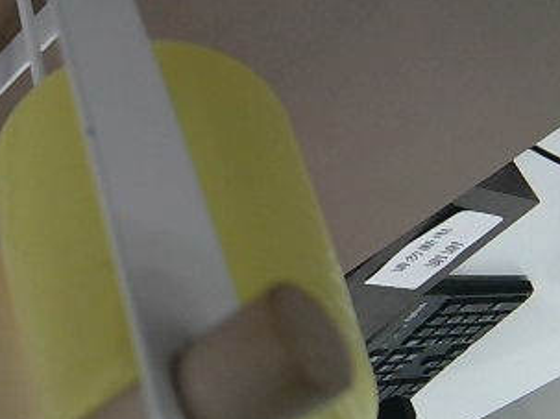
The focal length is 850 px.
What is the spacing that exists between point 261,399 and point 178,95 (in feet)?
0.268

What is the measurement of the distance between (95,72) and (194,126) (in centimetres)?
3.9

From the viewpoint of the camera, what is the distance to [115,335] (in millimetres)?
131

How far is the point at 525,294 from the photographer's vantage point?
792 mm

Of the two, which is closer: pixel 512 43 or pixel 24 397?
pixel 24 397

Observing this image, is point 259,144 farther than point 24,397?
No

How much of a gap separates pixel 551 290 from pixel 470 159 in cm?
48.2

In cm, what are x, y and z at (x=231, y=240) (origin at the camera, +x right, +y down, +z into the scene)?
(-0.8, 0.5, 14.1)

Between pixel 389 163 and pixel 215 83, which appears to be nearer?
pixel 215 83

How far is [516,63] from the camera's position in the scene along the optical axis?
0.358 metres

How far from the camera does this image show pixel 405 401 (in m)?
0.541

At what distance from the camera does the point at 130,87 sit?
118mm

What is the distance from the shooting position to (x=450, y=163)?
402mm

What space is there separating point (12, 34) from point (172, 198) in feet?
0.542

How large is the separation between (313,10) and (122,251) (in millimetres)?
213

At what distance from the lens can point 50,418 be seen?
13.9cm

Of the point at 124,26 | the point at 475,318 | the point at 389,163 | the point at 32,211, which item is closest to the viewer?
the point at 124,26

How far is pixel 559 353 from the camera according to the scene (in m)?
1.004

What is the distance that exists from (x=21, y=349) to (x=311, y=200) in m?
0.076

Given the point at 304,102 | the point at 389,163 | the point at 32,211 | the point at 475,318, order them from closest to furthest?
the point at 32,211 < the point at 304,102 < the point at 389,163 < the point at 475,318

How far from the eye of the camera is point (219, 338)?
88mm

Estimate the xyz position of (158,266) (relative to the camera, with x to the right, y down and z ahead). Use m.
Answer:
(-0.014, 0.007, 0.098)

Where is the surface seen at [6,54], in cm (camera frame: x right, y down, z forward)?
(-8.3, -4.8, 25.2)
